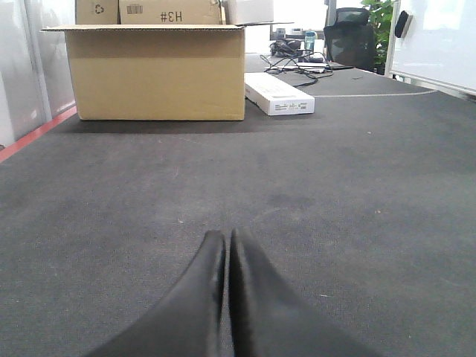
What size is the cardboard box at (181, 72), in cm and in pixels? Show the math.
True size ≈ 44.0 cm
Edge pixels: (71, 72), (243, 72)
Apparent size = 243 − 71 = 172 px
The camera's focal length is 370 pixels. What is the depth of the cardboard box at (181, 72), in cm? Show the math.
Distance = focal length × true size / apparent size = 370 × 44.0 / 172 = 94.7 cm
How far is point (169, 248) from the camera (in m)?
0.44
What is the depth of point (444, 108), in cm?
111.7
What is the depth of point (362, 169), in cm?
66.9
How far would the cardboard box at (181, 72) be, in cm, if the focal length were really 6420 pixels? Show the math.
Distance = focal length × true size / apparent size = 6420 × 44.0 / 172 = 1642.3 cm
